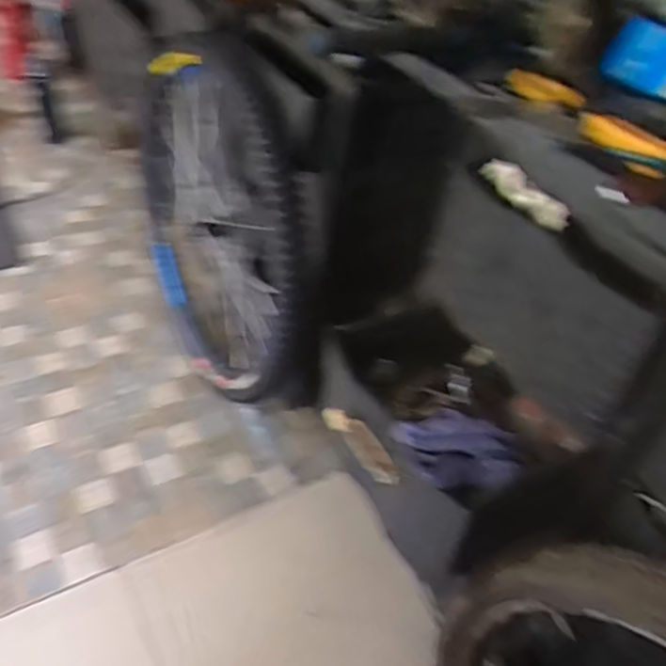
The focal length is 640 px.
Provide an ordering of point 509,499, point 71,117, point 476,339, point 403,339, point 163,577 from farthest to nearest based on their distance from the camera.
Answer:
point 71,117
point 403,339
point 163,577
point 476,339
point 509,499

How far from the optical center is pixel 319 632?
1.090 m

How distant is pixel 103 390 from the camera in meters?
1.440

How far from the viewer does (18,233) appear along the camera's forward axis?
6.149ft

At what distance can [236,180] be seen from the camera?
1273 mm

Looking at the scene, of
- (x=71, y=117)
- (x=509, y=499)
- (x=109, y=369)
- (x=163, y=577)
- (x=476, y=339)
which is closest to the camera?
(x=509, y=499)

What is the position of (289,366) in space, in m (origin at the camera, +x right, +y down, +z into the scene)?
(-0.097, 0.074, 1.424)

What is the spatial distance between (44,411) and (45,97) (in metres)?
1.304

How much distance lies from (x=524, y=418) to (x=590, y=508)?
0.121 m

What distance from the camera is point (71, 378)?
144.9cm

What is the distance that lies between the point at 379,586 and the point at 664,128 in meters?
0.816

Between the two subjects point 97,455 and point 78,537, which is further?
point 97,455

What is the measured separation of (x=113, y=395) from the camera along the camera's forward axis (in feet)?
4.701

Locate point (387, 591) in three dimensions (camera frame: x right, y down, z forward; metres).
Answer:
(0.092, 0.438, 1.085)

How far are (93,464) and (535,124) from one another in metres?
1.053

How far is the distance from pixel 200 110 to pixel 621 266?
0.899m

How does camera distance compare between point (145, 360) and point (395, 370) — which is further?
point (145, 360)

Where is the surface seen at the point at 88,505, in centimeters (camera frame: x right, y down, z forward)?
(-46.8, 33.1, 122.6)

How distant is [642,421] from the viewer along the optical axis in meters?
0.622

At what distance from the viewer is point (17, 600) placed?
1.090m

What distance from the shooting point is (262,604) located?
3.664 feet

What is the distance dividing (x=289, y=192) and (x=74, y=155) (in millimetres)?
1319

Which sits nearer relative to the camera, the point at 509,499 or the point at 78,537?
the point at 509,499
